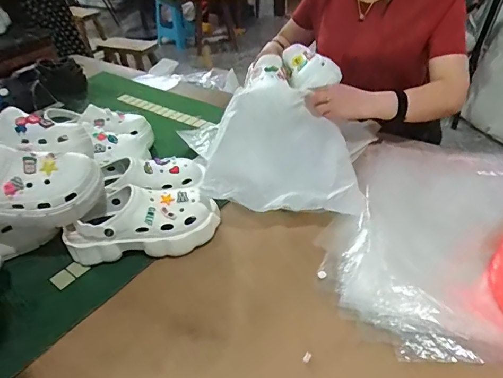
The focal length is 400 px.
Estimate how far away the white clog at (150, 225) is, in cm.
71.0
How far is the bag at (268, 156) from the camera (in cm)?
80.0
